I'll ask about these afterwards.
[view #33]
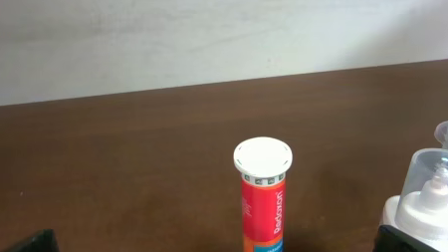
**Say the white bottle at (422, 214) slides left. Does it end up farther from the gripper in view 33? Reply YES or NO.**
NO.

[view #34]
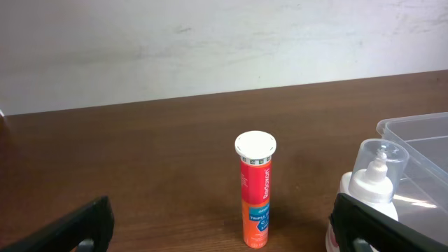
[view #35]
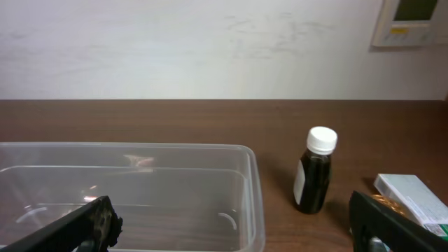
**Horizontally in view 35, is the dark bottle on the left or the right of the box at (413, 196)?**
Left.

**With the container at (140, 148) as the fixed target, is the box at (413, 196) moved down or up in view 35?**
Up.

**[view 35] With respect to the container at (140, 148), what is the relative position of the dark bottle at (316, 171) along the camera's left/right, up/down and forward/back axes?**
Right 0.206 m, then down 0.028 m, then forward 0.002 m.

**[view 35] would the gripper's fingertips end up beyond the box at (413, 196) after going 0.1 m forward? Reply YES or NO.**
NO.

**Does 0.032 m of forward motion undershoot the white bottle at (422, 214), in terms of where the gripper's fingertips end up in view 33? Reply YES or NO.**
YES.

